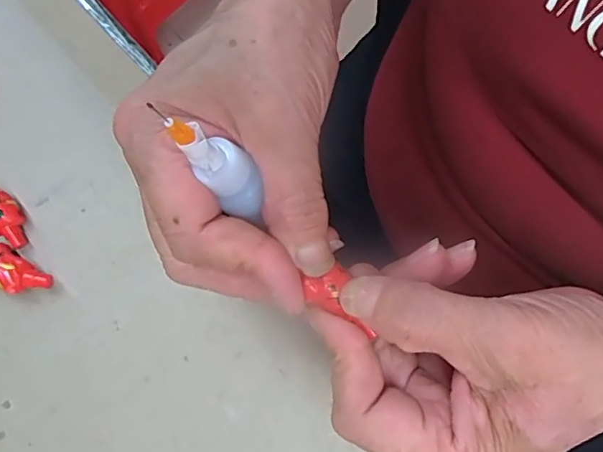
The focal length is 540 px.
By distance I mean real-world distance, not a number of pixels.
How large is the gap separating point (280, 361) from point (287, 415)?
0.078ft

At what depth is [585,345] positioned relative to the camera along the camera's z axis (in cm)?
16.2

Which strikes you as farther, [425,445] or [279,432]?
[279,432]

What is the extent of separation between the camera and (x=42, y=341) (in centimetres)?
26.0

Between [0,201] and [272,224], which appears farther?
[0,201]

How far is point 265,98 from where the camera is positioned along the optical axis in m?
0.17

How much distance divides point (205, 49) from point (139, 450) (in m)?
0.18

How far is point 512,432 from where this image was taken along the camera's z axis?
0.16 metres

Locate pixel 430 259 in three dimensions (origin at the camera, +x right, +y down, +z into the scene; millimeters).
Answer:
(48, 12, 200)

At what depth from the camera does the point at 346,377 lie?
0.585ft

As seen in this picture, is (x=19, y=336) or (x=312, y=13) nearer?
(x=312, y=13)

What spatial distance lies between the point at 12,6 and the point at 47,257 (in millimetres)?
150

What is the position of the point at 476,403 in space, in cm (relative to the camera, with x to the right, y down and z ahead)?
(5.6, 5.7, 17.1)

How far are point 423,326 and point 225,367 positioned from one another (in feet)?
0.38

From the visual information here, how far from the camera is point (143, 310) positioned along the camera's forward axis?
0.846ft

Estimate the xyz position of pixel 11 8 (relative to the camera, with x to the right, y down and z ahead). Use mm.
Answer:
(-164, -123, 309)

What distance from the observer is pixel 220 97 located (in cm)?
17.0

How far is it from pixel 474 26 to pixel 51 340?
0.23 metres

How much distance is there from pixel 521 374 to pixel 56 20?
298mm

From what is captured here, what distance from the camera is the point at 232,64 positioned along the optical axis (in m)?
0.17

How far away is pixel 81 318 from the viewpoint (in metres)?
0.26
